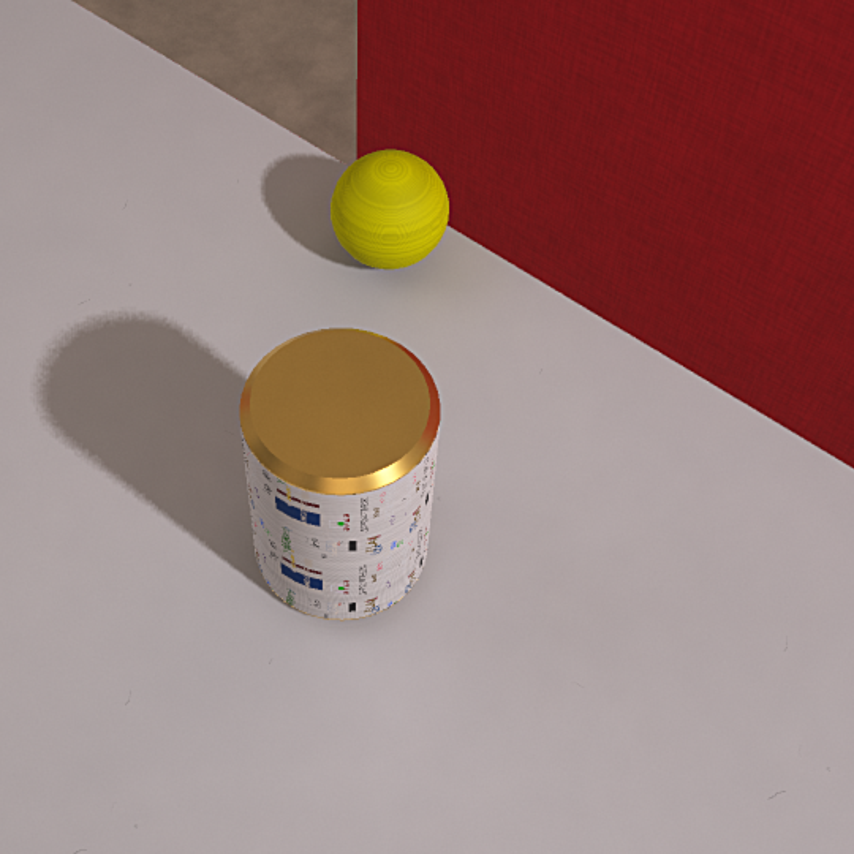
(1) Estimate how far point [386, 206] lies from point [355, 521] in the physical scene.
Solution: About 7 inches
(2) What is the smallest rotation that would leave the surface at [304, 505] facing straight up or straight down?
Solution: About 90 deg
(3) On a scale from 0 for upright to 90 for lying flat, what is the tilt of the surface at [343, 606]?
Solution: About 0 deg
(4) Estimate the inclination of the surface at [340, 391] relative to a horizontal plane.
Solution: About 0 deg
